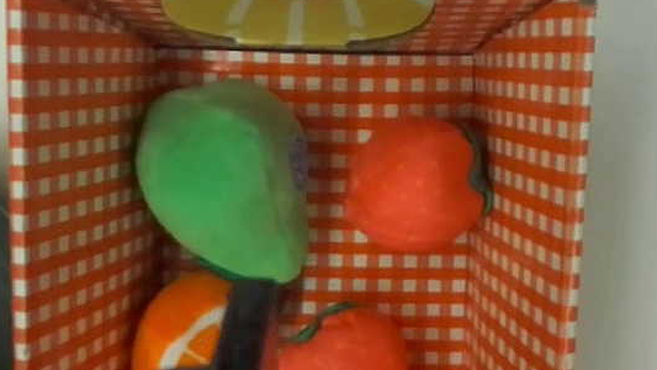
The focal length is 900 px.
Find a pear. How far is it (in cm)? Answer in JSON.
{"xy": [223, 173], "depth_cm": 31.9}
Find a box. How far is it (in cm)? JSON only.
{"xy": [535, 239], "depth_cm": 30.8}
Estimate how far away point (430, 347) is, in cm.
38.8
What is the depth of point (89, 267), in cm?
33.0
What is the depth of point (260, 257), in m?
0.339
